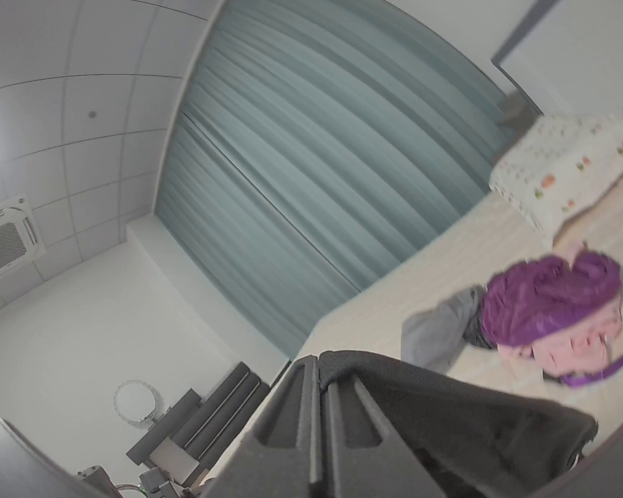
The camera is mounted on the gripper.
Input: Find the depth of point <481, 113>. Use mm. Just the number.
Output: 1027
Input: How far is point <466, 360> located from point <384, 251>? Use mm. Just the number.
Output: 1285
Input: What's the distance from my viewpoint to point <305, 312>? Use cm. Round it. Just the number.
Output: 236
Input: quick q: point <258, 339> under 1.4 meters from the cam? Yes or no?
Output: no
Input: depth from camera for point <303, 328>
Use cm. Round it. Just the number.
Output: 249
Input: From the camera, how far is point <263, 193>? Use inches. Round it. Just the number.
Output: 76
